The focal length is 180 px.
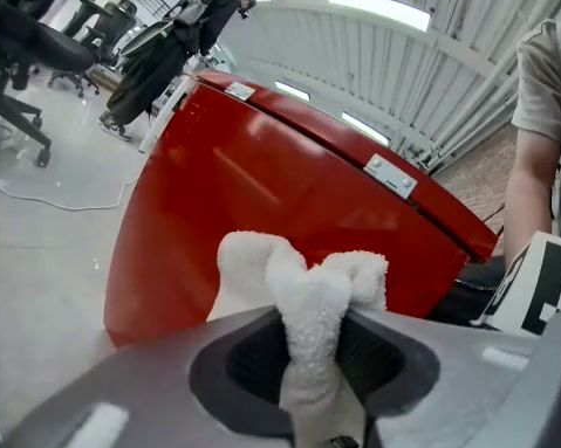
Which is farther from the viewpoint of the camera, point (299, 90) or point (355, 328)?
point (299, 90)

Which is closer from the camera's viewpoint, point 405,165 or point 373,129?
point 405,165

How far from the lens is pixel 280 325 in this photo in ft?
0.26

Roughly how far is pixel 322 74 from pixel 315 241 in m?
4.33

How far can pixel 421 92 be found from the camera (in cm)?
177.2

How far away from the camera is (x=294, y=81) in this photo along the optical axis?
12.435 feet

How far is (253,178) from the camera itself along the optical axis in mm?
144

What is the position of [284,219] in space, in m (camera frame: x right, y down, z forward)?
(0.003, -0.003, 0.133)

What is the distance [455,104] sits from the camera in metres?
1.46

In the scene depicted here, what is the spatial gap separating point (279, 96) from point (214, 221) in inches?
5.08

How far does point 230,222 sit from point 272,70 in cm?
557.8

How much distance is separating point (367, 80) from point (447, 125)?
160.5cm

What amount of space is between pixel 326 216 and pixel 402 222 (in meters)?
0.06

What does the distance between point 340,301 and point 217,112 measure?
20.3cm

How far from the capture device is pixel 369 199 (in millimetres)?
113

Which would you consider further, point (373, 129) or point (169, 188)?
point (373, 129)

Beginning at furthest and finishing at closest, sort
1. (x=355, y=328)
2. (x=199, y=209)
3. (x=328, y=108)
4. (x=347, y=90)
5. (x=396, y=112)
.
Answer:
(x=328, y=108) > (x=347, y=90) > (x=396, y=112) > (x=199, y=209) > (x=355, y=328)

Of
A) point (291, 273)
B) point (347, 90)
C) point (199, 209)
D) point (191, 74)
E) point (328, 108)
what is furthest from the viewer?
point (328, 108)

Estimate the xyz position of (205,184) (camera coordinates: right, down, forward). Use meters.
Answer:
(-0.071, -0.037, 0.162)

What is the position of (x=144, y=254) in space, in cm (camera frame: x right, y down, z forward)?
(-15.8, 3.5, 18.4)

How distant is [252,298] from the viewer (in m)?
0.10

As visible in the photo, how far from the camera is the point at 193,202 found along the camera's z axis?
16.6 centimetres

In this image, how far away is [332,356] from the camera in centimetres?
7.8
